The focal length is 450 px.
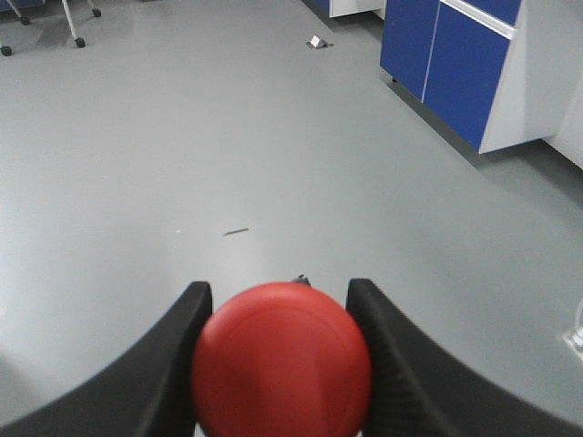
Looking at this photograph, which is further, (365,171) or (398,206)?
(365,171)

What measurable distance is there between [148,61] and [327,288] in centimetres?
183.2

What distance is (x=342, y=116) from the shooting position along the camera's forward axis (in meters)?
2.038

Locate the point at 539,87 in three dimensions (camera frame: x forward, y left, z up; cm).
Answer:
(153.7, -87.4, 37.4)

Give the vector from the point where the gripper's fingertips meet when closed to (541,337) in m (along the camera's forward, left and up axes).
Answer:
(1.076, -0.685, -0.337)

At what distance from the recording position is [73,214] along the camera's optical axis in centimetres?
164.4

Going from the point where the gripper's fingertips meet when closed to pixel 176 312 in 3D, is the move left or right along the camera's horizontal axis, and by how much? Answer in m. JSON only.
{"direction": "left", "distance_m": 0.023}

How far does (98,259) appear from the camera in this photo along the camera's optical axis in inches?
58.10

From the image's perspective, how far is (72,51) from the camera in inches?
107.31

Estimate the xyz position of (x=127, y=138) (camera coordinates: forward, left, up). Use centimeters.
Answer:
(199.1, 68.1, 26.2)

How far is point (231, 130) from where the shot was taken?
6.557 feet

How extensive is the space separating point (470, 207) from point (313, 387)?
160.6 centimetres

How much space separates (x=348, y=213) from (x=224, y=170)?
53.3 cm

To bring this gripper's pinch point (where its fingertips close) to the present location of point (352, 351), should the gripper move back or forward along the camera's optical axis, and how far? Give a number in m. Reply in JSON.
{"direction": "back", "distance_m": 0.021}

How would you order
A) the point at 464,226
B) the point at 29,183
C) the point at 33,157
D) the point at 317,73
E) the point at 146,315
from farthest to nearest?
the point at 317,73 > the point at 33,157 > the point at 29,183 > the point at 464,226 > the point at 146,315

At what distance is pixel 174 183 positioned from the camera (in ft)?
5.719

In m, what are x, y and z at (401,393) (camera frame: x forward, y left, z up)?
(0.076, -0.020, -0.033)

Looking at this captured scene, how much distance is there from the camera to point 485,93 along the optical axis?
5.083 feet

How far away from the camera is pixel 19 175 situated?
183.8cm

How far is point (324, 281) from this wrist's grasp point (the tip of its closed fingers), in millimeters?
1268

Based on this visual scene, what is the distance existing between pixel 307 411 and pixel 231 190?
1614 mm

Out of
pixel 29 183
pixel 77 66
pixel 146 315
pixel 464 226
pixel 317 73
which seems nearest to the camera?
pixel 146 315

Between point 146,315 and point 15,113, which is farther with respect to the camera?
point 15,113

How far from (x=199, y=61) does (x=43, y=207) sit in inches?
48.82

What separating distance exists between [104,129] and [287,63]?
1.024 meters

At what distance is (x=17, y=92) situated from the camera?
2.372m
